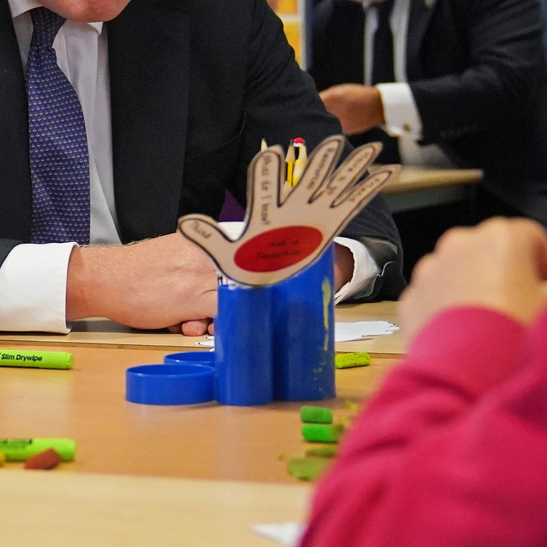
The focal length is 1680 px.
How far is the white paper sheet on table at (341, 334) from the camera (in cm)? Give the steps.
Edge pixels: (201, 340), (398, 329)
Real size ≈ 20.3 cm
Size in the image = √((398 - 201)² + (340 - 329)²) = 197 px
Depth = focal length · real size / size in the image = 1680 · 20.3 / 197 = 173.1 cm
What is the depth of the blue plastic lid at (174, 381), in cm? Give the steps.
Edge pixels: (125, 384), (213, 384)
Real size ≈ 7.3 cm
Size in the image = 213 - 125 = 88 px
Depth = focal length · real size / size in the image = 1680 · 7.3 / 88 = 139.4 cm
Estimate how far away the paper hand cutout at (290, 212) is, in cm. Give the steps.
Edge pixels: (225, 276), (378, 144)
Real size ≈ 16.5 cm
Size in the image = √((378 - 225)² + (276 - 144)²) = 202 px
Depth = focal length · real size / size in the image = 1680 · 16.5 / 202 = 137.2 cm
